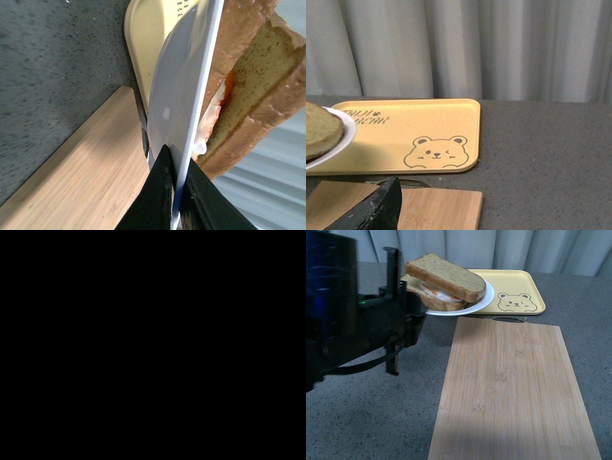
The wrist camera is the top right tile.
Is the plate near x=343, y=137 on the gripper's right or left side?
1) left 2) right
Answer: 1) left
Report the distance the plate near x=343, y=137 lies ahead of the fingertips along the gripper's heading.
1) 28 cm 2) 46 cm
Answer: 1) 28 cm
